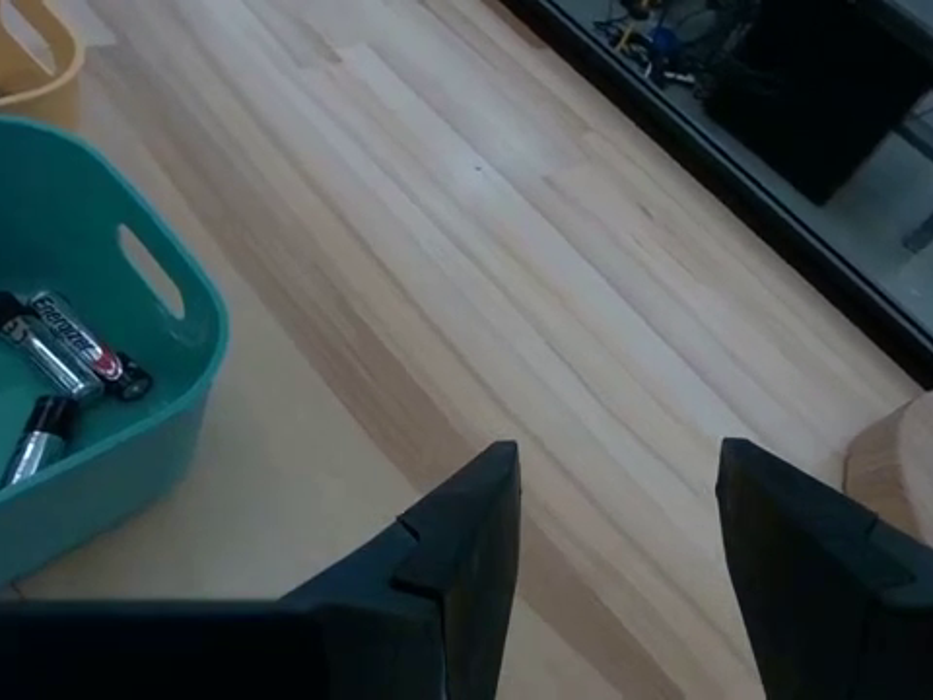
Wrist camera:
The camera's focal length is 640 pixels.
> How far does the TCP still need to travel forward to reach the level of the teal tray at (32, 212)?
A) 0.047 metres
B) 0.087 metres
B) 0.087 metres
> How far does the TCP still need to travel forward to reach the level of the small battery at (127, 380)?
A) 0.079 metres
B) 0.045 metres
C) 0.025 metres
A) 0.079 metres
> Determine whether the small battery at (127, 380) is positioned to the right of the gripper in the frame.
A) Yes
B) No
B) No
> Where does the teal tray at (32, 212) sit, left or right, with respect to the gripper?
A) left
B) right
A) left
